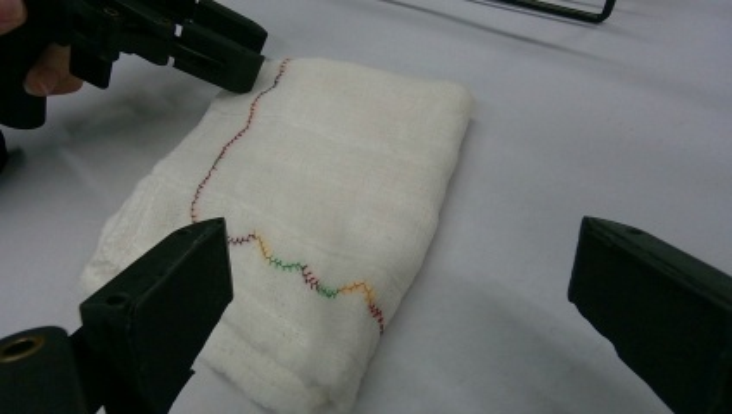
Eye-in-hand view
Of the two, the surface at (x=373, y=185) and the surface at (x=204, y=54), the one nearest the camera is the surface at (x=373, y=185).
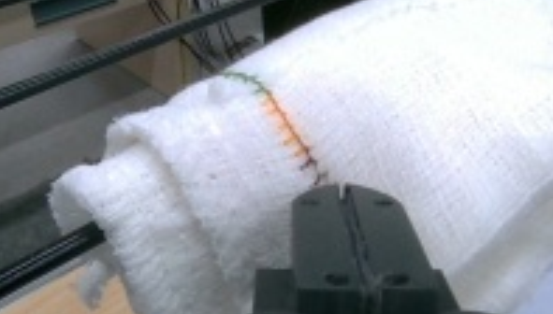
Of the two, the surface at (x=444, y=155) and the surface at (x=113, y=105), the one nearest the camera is the surface at (x=444, y=155).
